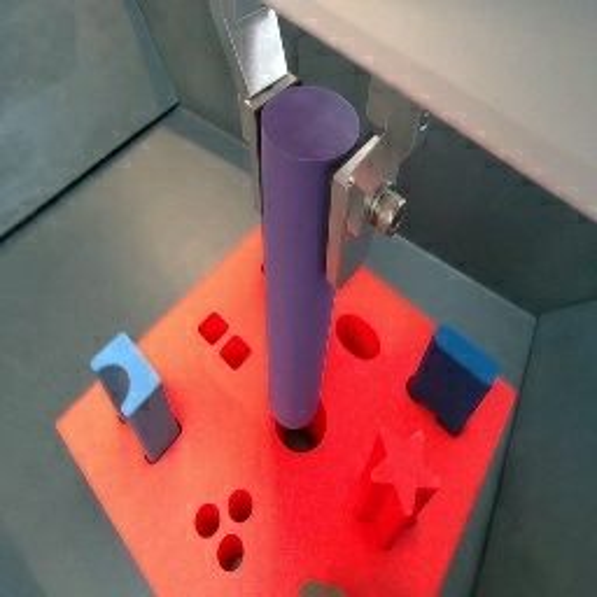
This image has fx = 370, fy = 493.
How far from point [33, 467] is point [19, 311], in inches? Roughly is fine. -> 5 in.
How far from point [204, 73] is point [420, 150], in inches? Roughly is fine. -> 12 in.
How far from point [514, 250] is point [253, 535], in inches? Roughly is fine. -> 12 in.
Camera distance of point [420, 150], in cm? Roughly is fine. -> 36 cm.
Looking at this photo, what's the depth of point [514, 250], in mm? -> 348 mm.
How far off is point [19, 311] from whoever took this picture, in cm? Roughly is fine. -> 35 cm.
